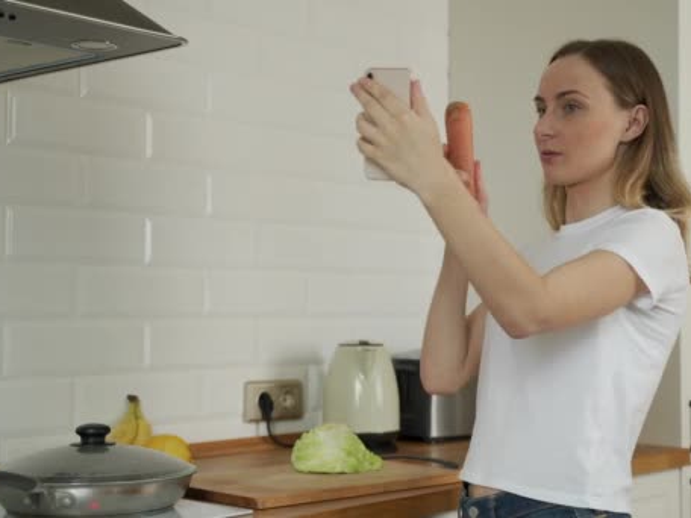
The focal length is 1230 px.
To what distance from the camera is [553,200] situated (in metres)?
1.98

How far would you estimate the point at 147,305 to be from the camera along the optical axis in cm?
231

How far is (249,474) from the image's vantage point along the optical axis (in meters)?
2.09

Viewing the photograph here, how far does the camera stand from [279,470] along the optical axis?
2.14 metres

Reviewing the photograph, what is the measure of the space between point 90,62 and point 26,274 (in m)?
0.41

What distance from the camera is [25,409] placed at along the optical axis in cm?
212

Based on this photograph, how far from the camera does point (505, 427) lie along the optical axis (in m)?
1.77

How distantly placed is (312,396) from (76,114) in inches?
31.7

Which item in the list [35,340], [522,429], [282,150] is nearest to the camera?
[522,429]

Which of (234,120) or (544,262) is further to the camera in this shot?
(234,120)

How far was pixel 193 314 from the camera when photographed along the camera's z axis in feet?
7.83

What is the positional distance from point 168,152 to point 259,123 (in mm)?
244

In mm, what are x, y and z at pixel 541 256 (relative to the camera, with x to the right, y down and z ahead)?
(297, -3, 1865)

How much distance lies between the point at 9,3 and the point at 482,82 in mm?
1575

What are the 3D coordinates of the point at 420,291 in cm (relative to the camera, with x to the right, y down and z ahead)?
(17, 8, 287)

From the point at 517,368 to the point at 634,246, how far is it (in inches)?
10.2

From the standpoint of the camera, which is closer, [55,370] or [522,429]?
[522,429]

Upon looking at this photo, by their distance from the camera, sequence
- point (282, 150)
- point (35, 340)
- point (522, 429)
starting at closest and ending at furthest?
point (522, 429) < point (35, 340) < point (282, 150)

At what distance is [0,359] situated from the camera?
2085 millimetres

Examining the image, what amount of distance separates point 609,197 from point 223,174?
2.91 feet

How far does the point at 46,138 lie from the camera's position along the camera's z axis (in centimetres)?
215

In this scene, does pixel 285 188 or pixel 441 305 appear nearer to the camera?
pixel 441 305

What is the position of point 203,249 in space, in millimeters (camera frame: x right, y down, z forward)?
(-276, -19, 2403)
